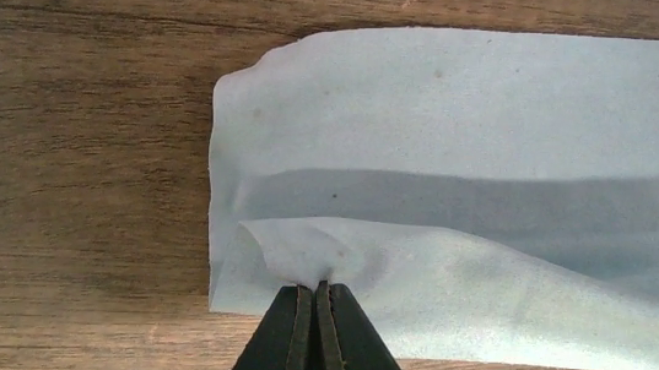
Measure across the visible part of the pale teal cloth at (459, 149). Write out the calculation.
Real span ≈ 8.0 cm
Edges: (448, 359), (466, 30)
Apparent span = sqrt((466 - 448)^2 + (359 - 30)^2) = 329 px
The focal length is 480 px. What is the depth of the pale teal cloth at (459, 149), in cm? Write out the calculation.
Distance from the camera = focal length * real span / apparent span = 480 * 8.0 / 329 = 11.7 cm
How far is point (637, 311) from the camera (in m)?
0.121
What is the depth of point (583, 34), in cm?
11.9
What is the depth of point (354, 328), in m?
0.071
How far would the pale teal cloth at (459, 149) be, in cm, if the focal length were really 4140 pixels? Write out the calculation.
Distance from the camera = focal length * real span / apparent span = 4140 * 8.0 / 329 = 100.7 cm
